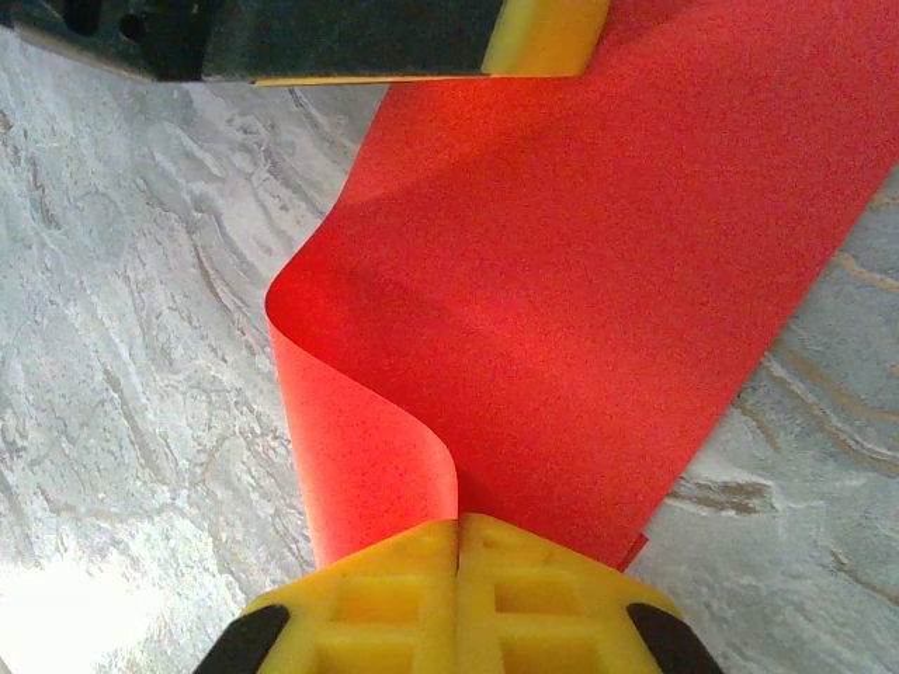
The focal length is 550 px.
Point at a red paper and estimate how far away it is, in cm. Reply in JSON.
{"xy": [551, 273], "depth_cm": 10.0}
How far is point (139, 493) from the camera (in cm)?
17.4
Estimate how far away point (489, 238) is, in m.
0.107
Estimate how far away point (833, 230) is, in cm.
8.6
